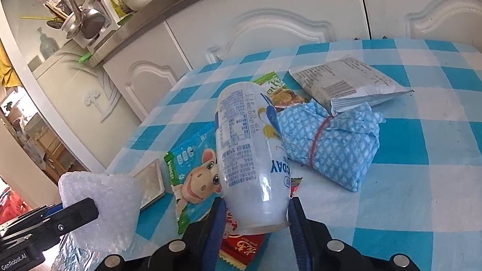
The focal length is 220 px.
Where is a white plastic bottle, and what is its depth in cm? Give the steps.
Pixel: (253, 162)
Endpoints: (217, 163), (285, 152)
Apparent span = sqrt((285 - 217)^2 + (163 - 152)^2) = 69 px
Actual span: about 3.8 cm
Distance = focal length * actual span / apparent span = 220 * 3.8 / 69 = 12.1 cm
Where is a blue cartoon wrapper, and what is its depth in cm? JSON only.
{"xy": [190, 160], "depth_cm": 22.0}
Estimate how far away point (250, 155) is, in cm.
11.5
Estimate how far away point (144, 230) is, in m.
0.19
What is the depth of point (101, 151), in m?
0.71
